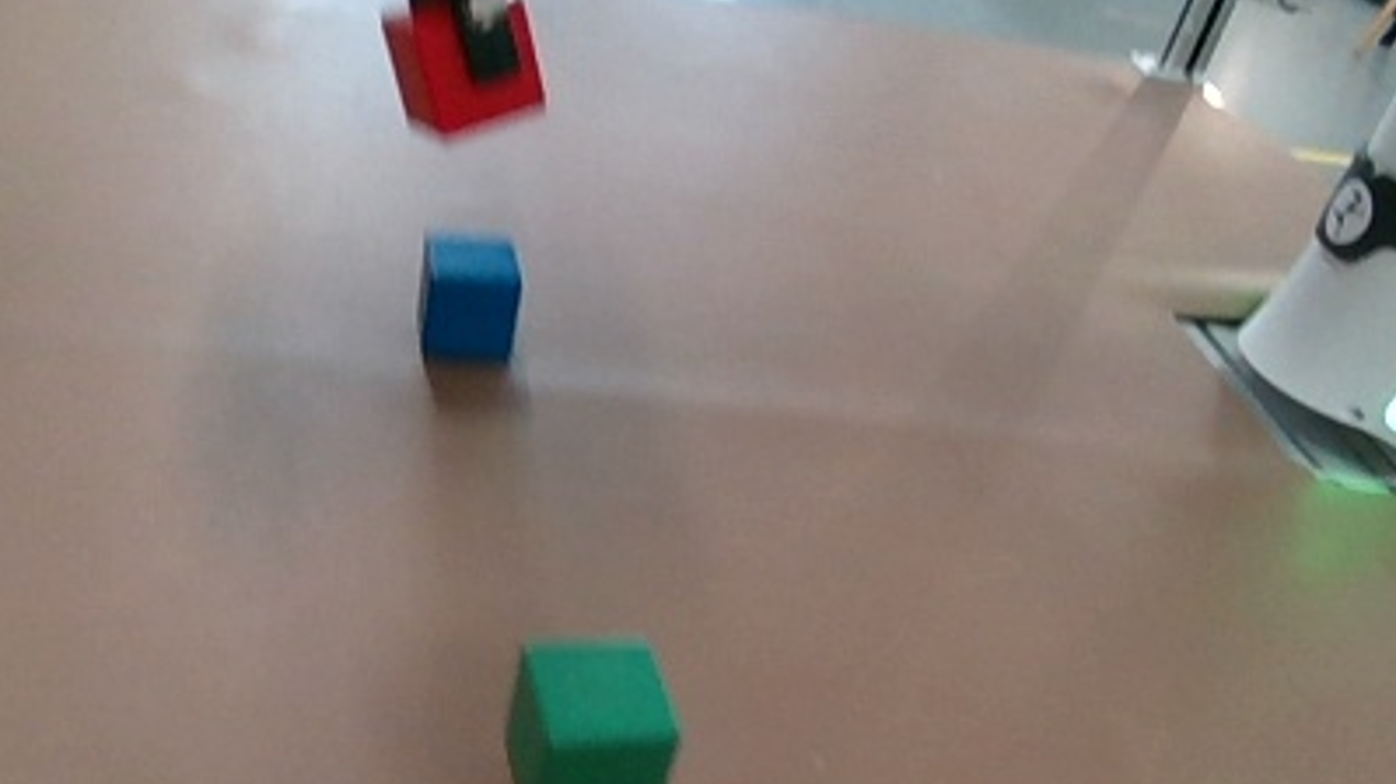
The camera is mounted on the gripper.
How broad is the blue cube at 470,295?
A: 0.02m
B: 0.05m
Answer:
B
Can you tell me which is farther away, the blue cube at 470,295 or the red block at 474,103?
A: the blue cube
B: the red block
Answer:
A
